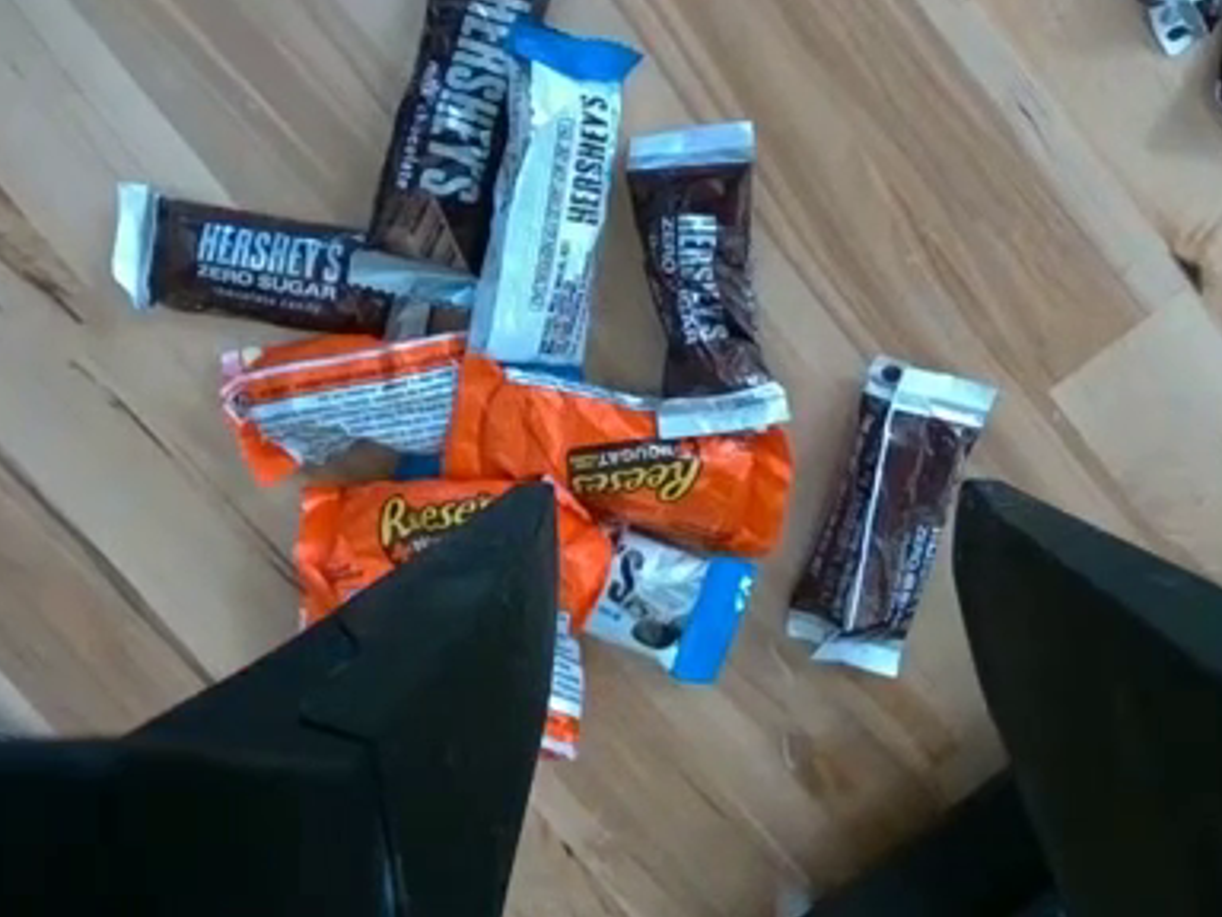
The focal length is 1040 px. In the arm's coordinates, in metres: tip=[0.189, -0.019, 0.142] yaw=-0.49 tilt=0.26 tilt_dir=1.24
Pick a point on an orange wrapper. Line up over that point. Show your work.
Orange wrapper: pixel (539, 428)
Where the gripper would land: (744, 367)
Gap right in the picture: about -0.048 m
Gap up in the picture: about -0.013 m
Picture right, in the arm's axes = (cos(yaw), sin(yaw)) = (cos(-0.49), sin(-0.49)) = (0.882, -0.471)
Picture up, in the arm's axes = (-sin(yaw), cos(yaw)) = (0.471, 0.882)
Move = gap right * picture right + gap up * picture up = -0.048 * (0.882, -0.471) + (-0.013) * (0.471, 0.882) = (-0.048, 0.011) m
Goal = tip + move = (0.189, -0.019) + (-0.048, 0.011) = (0.141, -0.008) m
Distance to move = sqrt((-0.048)^2 + 0.011^2) = 0.049 m
Lined up already (within 0.02 m)? 0.049 >= 0.02, so no
